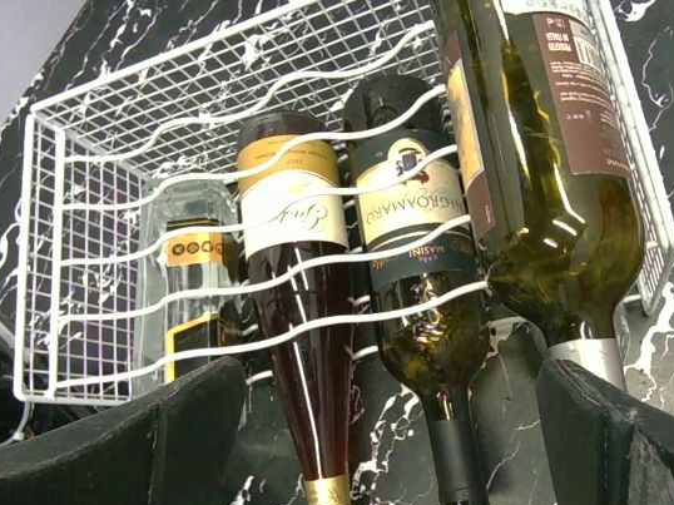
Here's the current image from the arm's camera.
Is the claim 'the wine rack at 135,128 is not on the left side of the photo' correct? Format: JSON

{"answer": "no"}

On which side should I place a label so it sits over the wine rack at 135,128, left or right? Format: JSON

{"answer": "left"}

